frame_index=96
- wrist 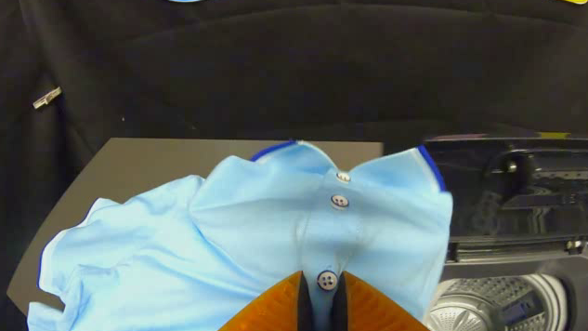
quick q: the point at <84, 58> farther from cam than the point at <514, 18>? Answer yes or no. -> Yes
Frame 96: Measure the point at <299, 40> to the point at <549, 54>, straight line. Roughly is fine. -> 67 centimetres
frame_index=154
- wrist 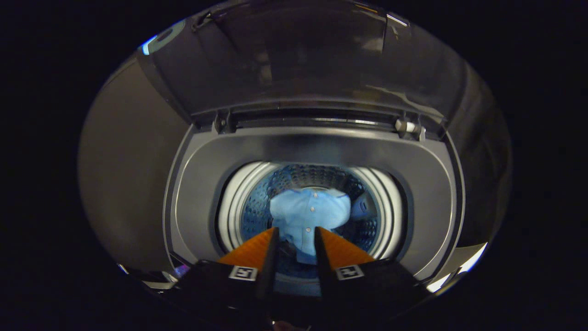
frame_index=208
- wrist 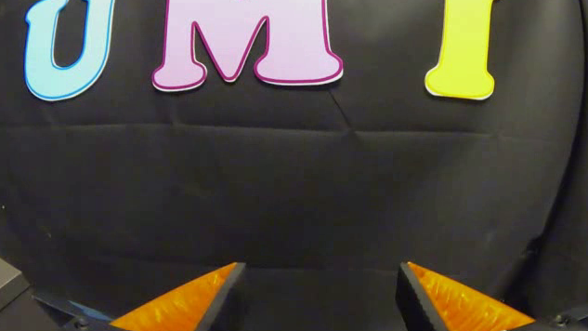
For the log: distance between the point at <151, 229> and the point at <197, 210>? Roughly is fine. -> 13 centimetres
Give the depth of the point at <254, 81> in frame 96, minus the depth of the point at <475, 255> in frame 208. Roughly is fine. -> 22 centimetres
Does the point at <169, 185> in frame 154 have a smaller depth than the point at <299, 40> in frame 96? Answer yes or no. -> Yes
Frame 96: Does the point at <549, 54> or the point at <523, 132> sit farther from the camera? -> The point at <523, 132>
